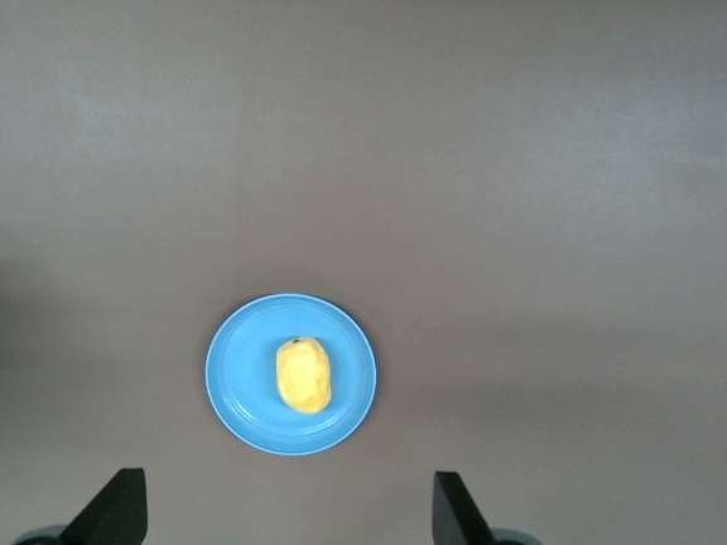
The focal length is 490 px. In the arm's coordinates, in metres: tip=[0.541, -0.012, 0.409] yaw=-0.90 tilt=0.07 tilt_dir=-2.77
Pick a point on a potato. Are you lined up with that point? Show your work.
Potato: pixel (302, 375)
Where the gripper would land: (321, 289)
Gap right in the picture ≈ -0.021 m
Gap up in the picture ≈ -0.088 m
Picture right, in the arm's axes = (cos(yaw), sin(yaw)) = (cos(-0.90), sin(-0.90)) = (0.622, -0.783)
Picture up, in the arm's axes = (-sin(yaw), cos(yaw)) = (0.783, 0.622)
Move = gap right · picture right + gap up · picture up = -0.021 · (0.622, -0.783) + (-0.088) · (0.783, 0.622) = (-0.082, -0.038) m
New position = tip + move = (0.541, -0.012) + (-0.082, -0.038) = (0.459, -0.050) m
Length of the move = √((-0.082)² + (-0.038)²) = 0.090 m
Lined up (within 0.02 m)? 0.090 ≥ 0.02, so no
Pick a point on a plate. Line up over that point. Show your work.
Plate: pixel (235, 377)
Where the gripper would land: (321, 289)
Gap right in the picture ≈ -0.105 m
Gap up in the picture ≈ -0.105 m
Picture right, in the arm's axes = (cos(yaw), sin(yaw)) = (cos(-0.90), sin(-0.90)) = (0.622, -0.783)
Picture up, in the arm's axes = (-sin(yaw), cos(yaw)) = (0.783, 0.622)
Move = gap right · picture right + gap up · picture up = -0.105 · (0.622, -0.783) + (-0.105) · (0.783, 0.622) = (-0.148, 0.017) m
New position = tip + move = (0.541, -0.012) + (-0.148, 0.017) = (0.393, 0.005) m
Length of the move = √((-0.148)² + 0.017²) = 0.149 m
Lined up before the move (within 0.02 m)? 0.149 ≥ 0.02, so no
